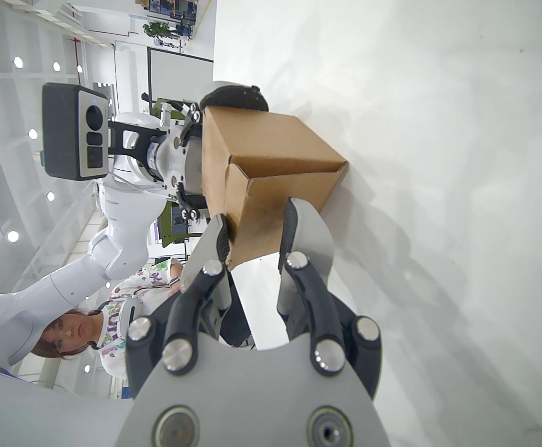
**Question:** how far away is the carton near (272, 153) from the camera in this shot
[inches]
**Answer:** 4in

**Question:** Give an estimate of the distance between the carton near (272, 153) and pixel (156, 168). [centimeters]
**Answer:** 15cm

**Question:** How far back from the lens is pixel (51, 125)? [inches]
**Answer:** 5in

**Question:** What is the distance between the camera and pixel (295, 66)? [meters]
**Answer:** 0.18m

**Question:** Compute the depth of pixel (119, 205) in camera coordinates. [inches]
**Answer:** 13in

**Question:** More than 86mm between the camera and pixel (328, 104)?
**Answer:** Yes

